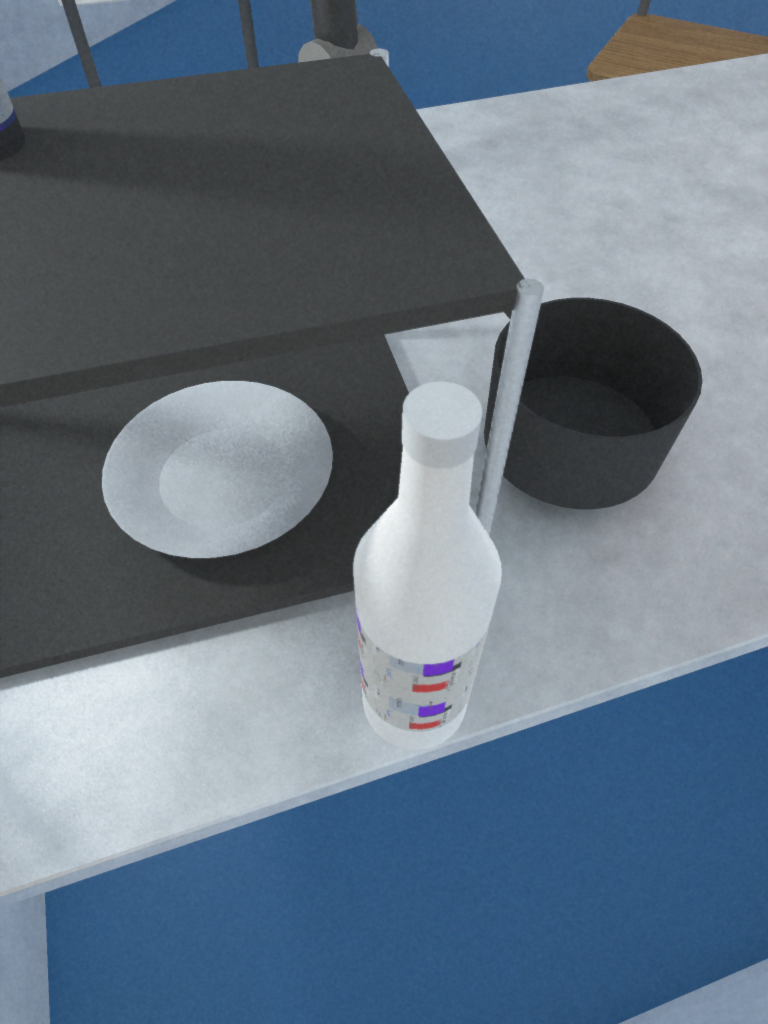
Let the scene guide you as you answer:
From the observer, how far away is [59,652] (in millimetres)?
514

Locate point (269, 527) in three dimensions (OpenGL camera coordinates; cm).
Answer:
(-9.3, -1.3, -56.0)

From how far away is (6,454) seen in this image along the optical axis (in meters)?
0.62

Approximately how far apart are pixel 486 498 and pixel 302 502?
16.0 centimetres

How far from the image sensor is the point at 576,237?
84.0 cm

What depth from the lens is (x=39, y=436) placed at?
2.091ft

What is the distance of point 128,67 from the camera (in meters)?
2.77

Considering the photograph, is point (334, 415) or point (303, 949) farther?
point (303, 949)

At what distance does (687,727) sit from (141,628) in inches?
41.44

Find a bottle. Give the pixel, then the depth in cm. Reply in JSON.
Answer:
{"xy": [426, 578], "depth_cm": 31.6}

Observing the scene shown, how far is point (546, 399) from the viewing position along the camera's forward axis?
2.219 ft

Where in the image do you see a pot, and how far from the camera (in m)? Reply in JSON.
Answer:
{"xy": [596, 393], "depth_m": 0.681}

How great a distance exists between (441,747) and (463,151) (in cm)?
81.7

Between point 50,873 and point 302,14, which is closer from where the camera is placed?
point 50,873

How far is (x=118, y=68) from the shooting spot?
2.76 metres

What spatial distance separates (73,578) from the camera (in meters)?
0.55

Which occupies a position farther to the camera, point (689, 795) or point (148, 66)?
point (148, 66)

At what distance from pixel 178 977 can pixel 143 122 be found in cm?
110.5

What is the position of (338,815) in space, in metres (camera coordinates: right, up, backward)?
(-0.075, -0.503, -1.147)
